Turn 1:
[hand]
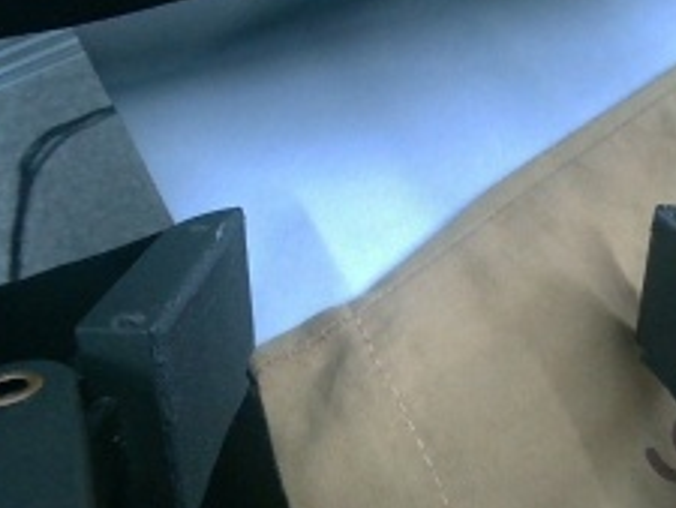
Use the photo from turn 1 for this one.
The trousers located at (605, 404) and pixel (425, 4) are 3.7 in apart.
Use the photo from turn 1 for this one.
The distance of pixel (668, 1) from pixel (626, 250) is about 2.6 in.
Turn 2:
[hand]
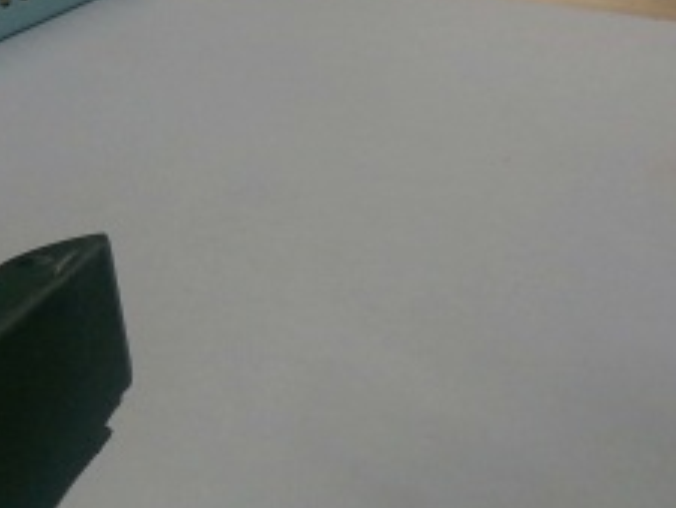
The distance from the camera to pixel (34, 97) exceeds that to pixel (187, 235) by 5.0 in.
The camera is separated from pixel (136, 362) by 8.8 in.
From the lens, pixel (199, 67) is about 16.0 in away.
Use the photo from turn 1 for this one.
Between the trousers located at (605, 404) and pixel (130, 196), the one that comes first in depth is the trousers located at (605, 404).
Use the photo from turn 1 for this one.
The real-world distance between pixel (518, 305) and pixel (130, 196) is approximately 32.9 in.
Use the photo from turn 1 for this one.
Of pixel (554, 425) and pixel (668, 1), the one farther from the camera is pixel (668, 1).
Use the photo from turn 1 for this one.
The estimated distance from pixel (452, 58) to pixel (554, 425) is 3.1 in.
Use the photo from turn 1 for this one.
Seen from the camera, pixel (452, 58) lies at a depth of 5.3 in.
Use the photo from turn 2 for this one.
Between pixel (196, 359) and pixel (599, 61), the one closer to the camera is pixel (196, 359).
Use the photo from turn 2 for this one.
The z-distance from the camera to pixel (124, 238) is 11.0 in.
